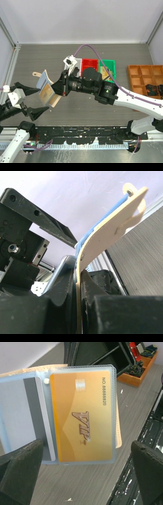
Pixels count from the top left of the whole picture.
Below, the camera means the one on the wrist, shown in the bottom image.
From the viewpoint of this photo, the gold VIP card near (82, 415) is 14cm away.
